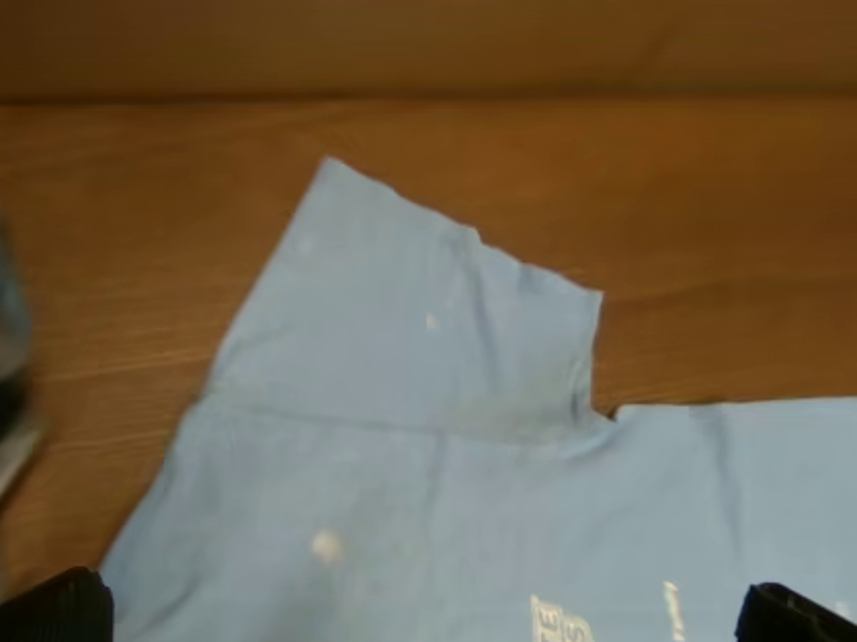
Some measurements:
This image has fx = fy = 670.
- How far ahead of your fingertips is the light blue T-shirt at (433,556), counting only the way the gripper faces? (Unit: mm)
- For the fingertips to be even with the light blue T-shirt, the arm must advance 201 mm.
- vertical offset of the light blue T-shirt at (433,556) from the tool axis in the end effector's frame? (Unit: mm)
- The up/down offset of the light blue T-shirt at (433,556) from the tool axis, in the gripper frame, is 170 mm down.
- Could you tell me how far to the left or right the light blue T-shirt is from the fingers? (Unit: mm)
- Measured left/right from the fingertips, the light blue T-shirt sits 3 mm to the right.
